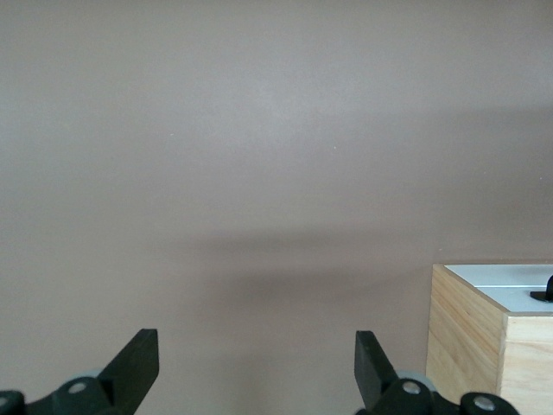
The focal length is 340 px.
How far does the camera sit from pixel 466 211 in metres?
0.573

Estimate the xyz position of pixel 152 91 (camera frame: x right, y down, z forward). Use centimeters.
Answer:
(-20.9, -19.8, 54.9)

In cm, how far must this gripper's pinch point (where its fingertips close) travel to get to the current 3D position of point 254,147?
43.3

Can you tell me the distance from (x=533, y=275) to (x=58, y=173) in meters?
0.802

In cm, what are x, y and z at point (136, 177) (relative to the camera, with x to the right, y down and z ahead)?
(-24.4, -5.8, 57.3)

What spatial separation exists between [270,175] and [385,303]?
1.016ft

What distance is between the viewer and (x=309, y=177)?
0.568m

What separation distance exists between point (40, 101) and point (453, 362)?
788mm

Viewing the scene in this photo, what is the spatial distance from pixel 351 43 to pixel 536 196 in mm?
407

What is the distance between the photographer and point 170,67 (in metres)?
0.543

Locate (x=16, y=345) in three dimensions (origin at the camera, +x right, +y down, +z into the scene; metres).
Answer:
(-0.492, 0.252, 0.624)

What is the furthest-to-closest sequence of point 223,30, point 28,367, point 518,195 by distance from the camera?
point 28,367 > point 518,195 > point 223,30

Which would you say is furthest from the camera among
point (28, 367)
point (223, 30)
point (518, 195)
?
point (28, 367)

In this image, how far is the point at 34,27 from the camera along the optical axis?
537 mm

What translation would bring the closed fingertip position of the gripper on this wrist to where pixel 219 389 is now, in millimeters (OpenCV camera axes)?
(-102, 276, 468)

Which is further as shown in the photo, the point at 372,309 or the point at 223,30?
the point at 372,309

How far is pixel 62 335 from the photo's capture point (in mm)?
620

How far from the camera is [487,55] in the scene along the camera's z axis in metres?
0.532

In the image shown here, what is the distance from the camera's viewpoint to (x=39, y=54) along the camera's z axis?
1.782ft

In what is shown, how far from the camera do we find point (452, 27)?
20.74 inches

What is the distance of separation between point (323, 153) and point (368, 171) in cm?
8.2

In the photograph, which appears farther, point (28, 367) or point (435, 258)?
point (28, 367)

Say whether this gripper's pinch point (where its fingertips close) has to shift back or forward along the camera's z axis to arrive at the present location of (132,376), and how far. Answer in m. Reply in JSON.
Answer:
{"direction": "back", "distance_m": 0.039}

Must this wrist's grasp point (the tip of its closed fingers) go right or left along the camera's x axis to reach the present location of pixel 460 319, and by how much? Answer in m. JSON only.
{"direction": "right", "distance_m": 0.277}

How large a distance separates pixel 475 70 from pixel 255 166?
0.390 m

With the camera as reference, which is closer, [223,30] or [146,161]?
[223,30]

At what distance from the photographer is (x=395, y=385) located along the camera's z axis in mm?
107
